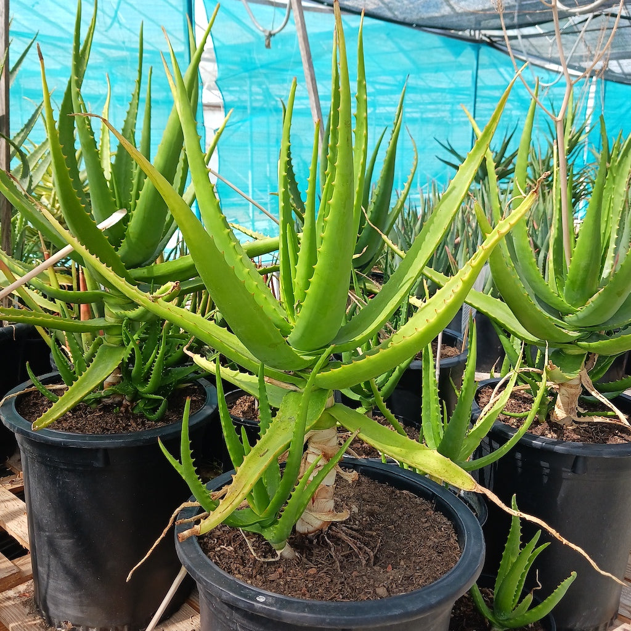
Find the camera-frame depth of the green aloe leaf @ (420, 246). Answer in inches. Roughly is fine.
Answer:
38in
